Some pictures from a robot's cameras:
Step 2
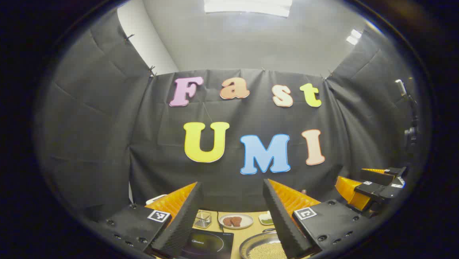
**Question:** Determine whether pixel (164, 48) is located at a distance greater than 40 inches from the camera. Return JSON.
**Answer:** {"result": true}

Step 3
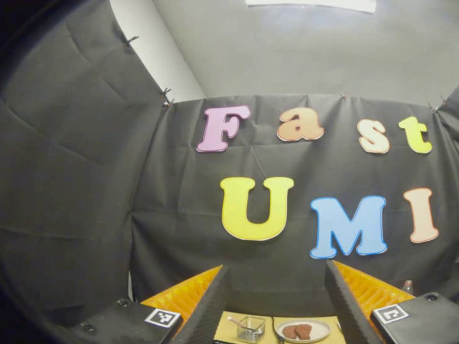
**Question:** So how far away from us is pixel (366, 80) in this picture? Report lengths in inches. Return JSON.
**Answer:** {"result_in": 77.5}

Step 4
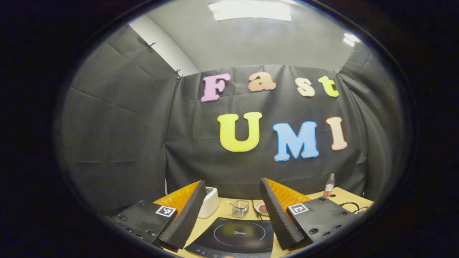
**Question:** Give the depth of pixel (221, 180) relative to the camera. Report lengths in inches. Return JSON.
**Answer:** {"result_in": 32.3}

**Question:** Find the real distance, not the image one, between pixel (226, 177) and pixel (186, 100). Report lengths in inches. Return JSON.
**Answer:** {"result_in": 36.0}

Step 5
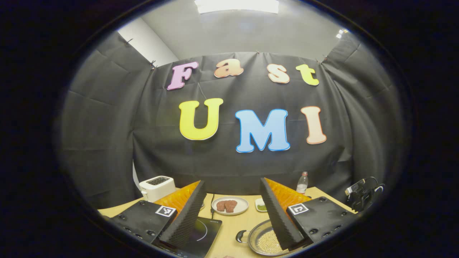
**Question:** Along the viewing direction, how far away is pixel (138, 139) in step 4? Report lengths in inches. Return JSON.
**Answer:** {"result_in": 25.8}

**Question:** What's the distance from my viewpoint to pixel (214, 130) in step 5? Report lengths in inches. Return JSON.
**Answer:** {"result_in": 30.5}

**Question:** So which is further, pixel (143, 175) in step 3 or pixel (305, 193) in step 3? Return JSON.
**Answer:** {"result": "pixel (143, 175) in step 3"}

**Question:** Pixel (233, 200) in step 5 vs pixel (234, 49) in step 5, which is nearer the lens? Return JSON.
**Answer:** {"result": "pixel (233, 200) in step 5"}

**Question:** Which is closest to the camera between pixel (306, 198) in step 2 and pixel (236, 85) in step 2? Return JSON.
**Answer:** {"result": "pixel (306, 198) in step 2"}

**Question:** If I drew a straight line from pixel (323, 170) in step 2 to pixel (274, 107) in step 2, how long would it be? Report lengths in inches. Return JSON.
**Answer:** {"result_in": 29.2}

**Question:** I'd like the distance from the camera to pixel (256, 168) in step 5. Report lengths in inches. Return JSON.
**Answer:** {"result_in": 28.0}

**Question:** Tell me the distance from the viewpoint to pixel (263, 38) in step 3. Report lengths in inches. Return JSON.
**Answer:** {"result_in": 73.9}

